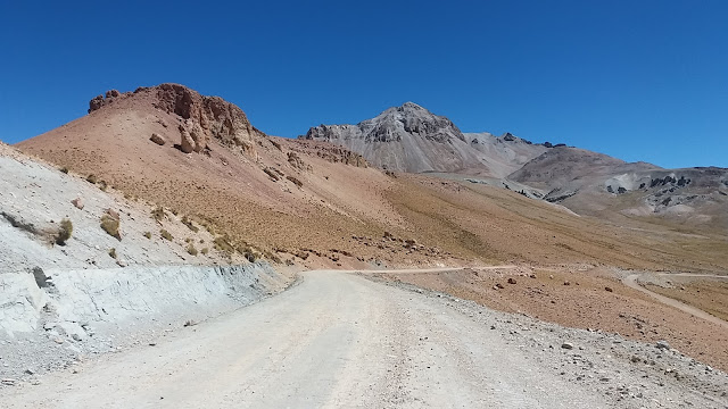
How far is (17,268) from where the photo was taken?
30.3ft

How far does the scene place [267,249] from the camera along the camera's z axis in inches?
1287

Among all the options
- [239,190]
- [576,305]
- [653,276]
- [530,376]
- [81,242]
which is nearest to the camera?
[530,376]

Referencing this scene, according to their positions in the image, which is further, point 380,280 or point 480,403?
point 380,280

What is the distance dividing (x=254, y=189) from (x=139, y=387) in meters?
49.0

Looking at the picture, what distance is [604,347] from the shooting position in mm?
12523

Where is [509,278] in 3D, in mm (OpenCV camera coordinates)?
(11896, 6111, 37031)

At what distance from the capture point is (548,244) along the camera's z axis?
78438 mm

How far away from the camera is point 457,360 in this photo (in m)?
9.88

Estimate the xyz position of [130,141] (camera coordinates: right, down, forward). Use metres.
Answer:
(-24.43, -6.60, 47.19)

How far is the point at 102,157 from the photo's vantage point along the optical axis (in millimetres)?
39781

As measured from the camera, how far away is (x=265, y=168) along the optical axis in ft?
220

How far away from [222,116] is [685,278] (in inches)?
2868

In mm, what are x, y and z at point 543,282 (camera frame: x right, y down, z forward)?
(14931, 6494, 37625)

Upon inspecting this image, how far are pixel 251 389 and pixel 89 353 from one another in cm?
396

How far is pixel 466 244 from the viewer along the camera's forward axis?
6675 cm

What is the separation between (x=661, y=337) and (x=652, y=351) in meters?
11.9

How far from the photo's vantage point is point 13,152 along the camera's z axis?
1539 centimetres

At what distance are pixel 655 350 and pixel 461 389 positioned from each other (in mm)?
7929

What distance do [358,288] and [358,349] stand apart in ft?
42.4

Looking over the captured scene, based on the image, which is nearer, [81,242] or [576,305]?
[81,242]

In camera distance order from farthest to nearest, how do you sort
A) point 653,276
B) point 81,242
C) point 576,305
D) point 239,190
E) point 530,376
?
point 653,276 → point 239,190 → point 576,305 → point 81,242 → point 530,376
